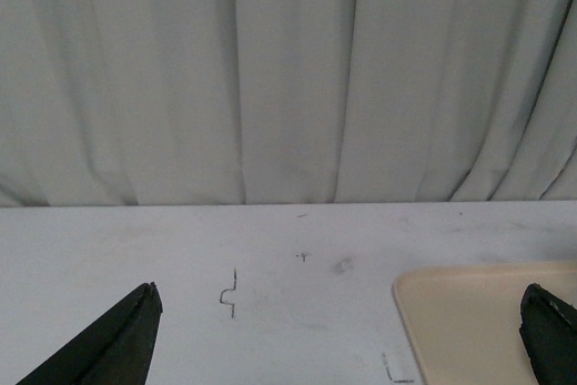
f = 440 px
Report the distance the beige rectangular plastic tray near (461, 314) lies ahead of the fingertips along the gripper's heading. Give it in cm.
The beige rectangular plastic tray near (461, 314) is 23.6 cm ahead.

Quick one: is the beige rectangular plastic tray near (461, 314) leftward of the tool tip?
Nope.

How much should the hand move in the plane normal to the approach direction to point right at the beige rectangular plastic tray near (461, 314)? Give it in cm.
Aligning the claw with the beige rectangular plastic tray near (461, 314) in the gripper's frame takes 15.7 cm right and 24.7 cm down.

